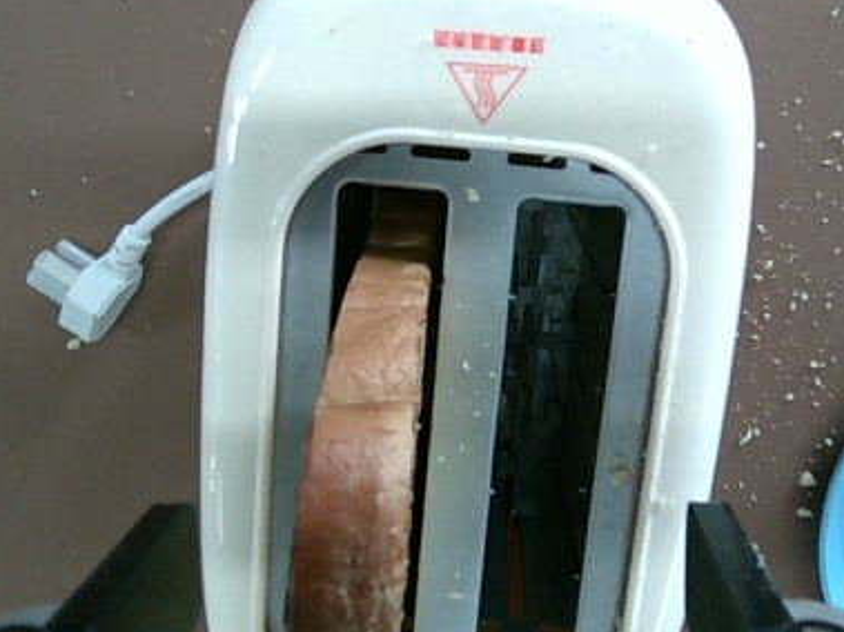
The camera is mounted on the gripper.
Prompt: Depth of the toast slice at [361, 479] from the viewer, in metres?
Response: approx. 0.139 m

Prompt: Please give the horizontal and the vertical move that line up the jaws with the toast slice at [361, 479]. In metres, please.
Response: left by 0.011 m, up by 0.019 m

